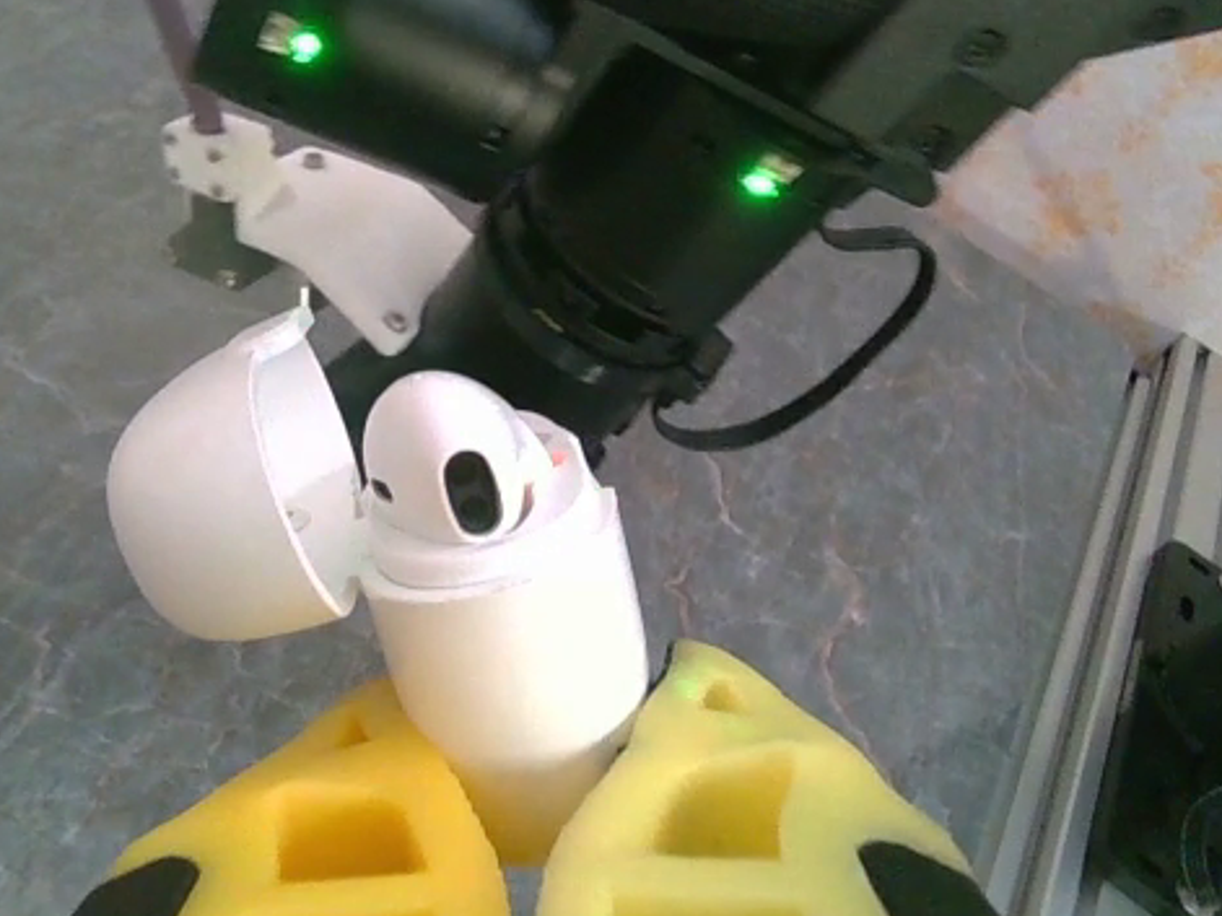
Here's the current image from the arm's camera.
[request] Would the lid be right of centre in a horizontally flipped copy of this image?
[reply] yes
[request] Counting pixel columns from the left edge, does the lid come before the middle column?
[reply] yes
